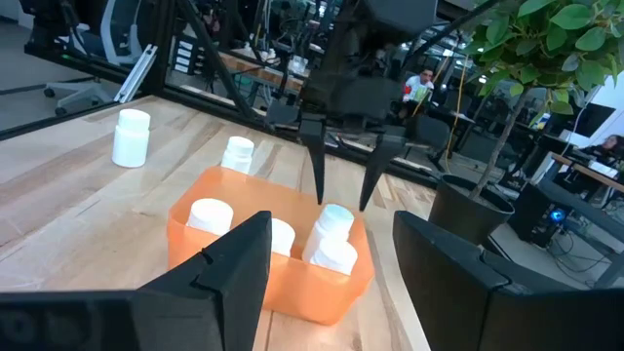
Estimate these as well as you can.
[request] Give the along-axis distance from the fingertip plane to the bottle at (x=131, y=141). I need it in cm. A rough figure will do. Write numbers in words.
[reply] thirty centimetres
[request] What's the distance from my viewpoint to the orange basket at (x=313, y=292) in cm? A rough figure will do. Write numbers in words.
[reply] twenty-eight centimetres
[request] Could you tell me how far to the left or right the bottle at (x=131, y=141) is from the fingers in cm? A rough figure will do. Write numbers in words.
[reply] left: twenty-four centimetres
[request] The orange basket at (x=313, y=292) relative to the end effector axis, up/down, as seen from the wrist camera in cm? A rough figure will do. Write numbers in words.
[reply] down: fourteen centimetres
